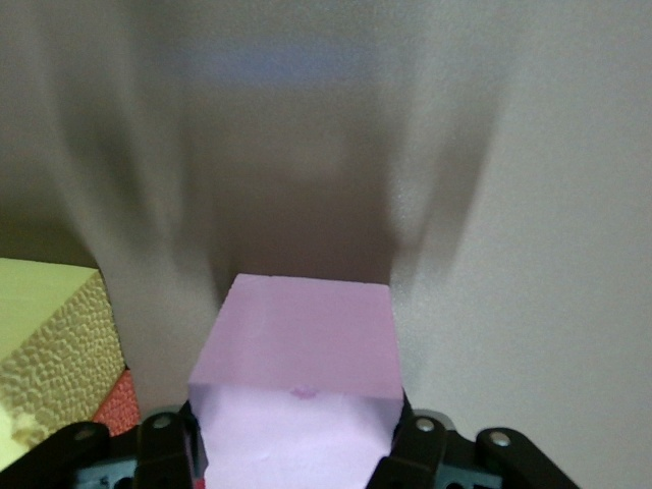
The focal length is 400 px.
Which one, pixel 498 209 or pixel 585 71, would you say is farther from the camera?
pixel 498 209

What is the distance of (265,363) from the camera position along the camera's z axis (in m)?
0.115

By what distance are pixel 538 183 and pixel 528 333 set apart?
68 millimetres

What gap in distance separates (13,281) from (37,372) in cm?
4.1

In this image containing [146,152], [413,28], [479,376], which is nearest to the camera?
[413,28]

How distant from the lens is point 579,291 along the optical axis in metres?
0.156

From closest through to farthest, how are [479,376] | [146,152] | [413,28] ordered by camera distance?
[413,28] < [146,152] < [479,376]

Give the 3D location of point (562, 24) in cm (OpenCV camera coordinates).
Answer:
(6.7, -6.5, 11.3)

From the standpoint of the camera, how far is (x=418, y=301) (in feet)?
0.532

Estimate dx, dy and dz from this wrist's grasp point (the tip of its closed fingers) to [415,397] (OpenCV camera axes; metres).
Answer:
(0.052, 0.010, 0.026)

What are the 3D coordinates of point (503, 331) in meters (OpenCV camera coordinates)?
(0.074, 0.035, 0.168)

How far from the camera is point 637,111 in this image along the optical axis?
123 millimetres

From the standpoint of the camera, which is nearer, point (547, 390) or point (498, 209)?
point (498, 209)

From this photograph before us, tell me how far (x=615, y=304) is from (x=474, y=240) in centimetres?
6.7

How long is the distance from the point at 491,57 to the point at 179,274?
13.7cm

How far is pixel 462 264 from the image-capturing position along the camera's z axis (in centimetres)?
15.3

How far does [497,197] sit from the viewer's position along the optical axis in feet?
0.456

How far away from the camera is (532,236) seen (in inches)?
5.73

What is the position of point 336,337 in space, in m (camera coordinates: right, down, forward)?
(0.002, 0.028, 0.126)

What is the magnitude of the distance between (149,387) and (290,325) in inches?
4.34

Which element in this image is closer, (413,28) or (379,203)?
(413,28)

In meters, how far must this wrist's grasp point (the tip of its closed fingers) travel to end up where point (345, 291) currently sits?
0.051

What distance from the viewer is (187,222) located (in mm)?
150

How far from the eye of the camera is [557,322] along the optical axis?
0.537 ft

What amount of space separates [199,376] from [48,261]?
0.327 ft

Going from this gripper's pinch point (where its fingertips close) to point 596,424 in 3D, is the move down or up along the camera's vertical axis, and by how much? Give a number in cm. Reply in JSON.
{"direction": "down", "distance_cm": 2.4}

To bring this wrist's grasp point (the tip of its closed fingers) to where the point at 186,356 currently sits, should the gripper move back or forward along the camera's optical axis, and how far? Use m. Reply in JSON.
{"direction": "forward", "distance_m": 0.019}
